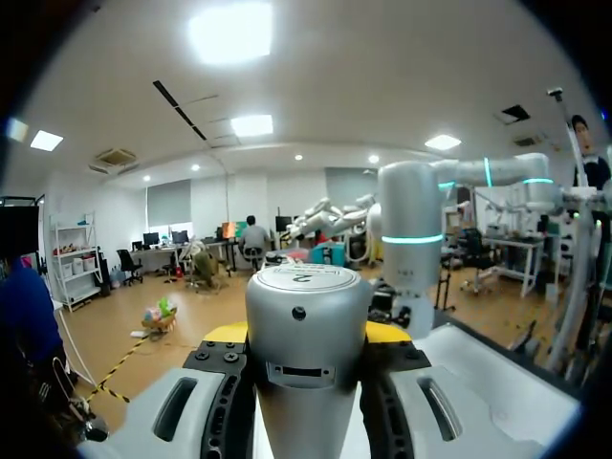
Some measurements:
> Which is nearer in depth, point <191, 227> or point <445, 300>?
point <445, 300>
> Which is nearer in depth, point <239, 272> or point <164, 295>?
point <164, 295>
> Which is nearer in depth, point <410, 82> or point <177, 198>?
point <410, 82>
> From the camera, how far is point <154, 286>?
10.7 ft
